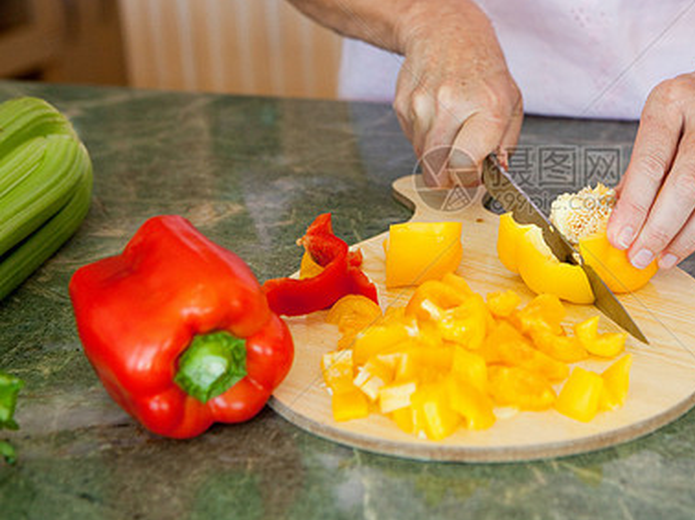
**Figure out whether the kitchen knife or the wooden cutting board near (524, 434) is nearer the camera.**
wooden cutting board

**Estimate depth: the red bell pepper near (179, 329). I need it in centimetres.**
64.5

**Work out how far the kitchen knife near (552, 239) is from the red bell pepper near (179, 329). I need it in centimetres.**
20.3

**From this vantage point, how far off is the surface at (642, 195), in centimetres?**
75.0

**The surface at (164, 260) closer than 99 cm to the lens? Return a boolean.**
True

